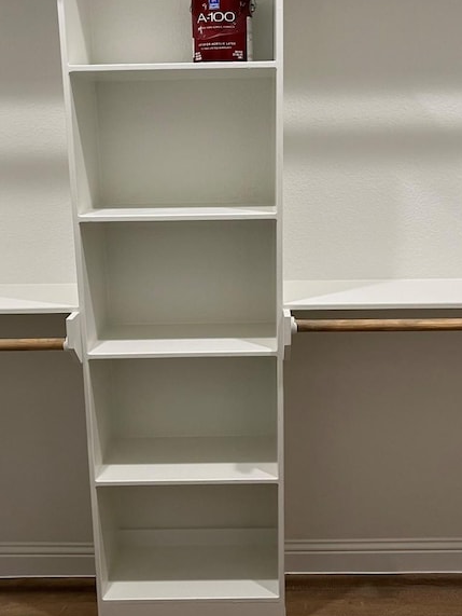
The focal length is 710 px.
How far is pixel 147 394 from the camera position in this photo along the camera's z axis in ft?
6.75

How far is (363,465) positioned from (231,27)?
1.27 metres

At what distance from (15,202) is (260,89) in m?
0.74

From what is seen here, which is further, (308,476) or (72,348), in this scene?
(308,476)

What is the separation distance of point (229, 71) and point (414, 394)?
1.04 metres

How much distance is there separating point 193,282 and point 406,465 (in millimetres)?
831

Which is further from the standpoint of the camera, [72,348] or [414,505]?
[414,505]

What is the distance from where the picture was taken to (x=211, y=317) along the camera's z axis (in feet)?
6.55

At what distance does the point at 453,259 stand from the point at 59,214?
1100mm

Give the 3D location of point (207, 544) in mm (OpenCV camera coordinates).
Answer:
(-70, 695, 2124)

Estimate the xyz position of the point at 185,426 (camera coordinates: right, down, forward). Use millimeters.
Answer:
(-131, 344, 2078)

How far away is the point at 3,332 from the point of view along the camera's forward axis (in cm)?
200

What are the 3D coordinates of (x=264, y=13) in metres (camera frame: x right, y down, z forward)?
(0.09, -0.77, 1.81)

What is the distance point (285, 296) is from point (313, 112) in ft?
1.64

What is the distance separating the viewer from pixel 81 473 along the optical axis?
213 cm

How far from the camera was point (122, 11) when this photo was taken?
184cm

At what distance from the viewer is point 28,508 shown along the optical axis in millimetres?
2153

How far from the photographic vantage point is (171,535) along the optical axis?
6.98 feet

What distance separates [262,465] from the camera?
188 cm

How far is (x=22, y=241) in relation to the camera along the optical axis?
1.97m
